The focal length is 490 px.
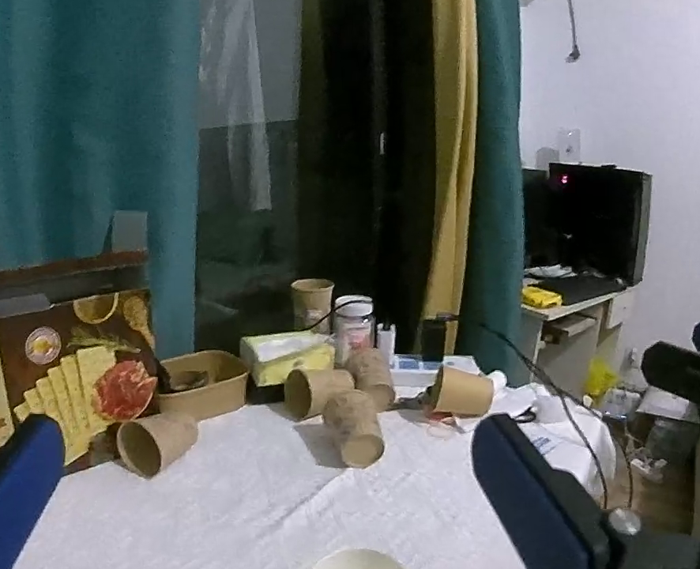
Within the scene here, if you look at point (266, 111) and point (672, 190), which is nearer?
point (266, 111)

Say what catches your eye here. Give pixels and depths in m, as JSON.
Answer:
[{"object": "white tablecloth", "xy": [193, 529], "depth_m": 0.436}, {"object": "tissue box", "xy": [284, 355], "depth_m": 0.703}]

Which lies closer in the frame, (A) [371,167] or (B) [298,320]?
(B) [298,320]

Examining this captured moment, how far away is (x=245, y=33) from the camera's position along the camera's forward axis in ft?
4.737

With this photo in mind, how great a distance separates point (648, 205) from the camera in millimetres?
1733

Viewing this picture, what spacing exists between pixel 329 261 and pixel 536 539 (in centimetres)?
138.3

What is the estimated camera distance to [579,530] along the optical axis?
0.233 ft

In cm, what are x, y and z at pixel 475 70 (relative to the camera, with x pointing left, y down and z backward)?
(-34.4, -54.7, -115.5)

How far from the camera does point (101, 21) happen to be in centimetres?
49.8

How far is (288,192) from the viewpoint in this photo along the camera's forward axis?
1505mm

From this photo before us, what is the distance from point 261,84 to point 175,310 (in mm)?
1063

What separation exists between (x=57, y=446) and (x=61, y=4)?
627mm

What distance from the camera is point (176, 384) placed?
2.340 ft

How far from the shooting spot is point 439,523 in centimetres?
47.4

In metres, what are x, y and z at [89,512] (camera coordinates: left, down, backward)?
(0.270, 0.251, -0.428)

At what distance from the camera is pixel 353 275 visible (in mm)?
1431

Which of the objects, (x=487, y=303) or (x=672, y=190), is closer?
(x=487, y=303)

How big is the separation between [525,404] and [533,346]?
0.722 meters
